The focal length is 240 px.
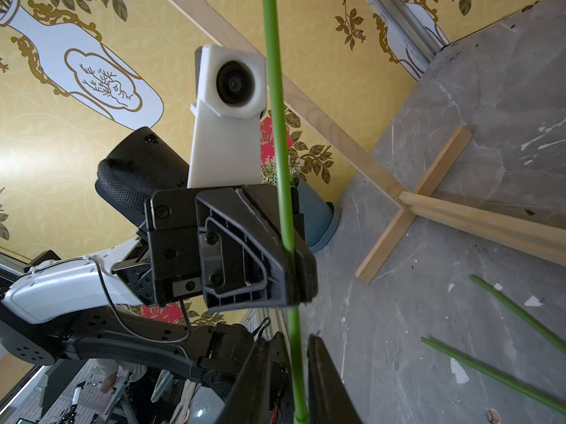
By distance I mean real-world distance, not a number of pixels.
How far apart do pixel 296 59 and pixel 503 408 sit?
2.158ft

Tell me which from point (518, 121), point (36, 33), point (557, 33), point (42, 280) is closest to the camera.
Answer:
point (42, 280)

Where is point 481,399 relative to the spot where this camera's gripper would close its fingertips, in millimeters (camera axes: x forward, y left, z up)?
(108, -169, -98)

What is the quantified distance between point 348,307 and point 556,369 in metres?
0.232

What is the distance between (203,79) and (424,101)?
554 millimetres

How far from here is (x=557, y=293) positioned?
20.0 cm

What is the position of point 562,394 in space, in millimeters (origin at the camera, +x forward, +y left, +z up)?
(170, -201, -122)

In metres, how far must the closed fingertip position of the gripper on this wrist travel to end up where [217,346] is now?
0.320

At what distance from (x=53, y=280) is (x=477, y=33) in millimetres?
824

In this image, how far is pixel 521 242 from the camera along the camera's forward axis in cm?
21.8

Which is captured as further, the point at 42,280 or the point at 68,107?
the point at 68,107

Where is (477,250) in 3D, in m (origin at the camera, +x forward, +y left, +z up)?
(0.271, -0.221, -0.041)

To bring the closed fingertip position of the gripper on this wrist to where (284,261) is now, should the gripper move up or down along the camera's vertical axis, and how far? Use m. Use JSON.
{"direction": "up", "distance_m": 0.033}

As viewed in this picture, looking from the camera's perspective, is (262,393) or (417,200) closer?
(262,393)

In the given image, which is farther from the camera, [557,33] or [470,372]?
[557,33]

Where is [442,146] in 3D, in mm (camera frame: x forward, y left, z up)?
(406, -271, 104)

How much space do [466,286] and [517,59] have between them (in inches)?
14.08

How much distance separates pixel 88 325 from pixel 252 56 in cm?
42.4

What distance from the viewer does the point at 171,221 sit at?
14.2cm

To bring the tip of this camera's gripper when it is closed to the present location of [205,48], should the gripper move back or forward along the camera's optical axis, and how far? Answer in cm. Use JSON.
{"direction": "forward", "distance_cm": 3.2}

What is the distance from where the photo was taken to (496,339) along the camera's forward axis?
216 millimetres

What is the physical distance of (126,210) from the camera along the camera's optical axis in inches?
8.59

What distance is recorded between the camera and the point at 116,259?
0.892 feet

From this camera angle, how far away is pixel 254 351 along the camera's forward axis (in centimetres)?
8.6

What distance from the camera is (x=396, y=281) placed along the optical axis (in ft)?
1.104

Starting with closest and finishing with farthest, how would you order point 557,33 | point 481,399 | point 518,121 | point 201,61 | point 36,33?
point 201,61, point 481,399, point 518,121, point 557,33, point 36,33

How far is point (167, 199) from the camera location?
14.2 cm
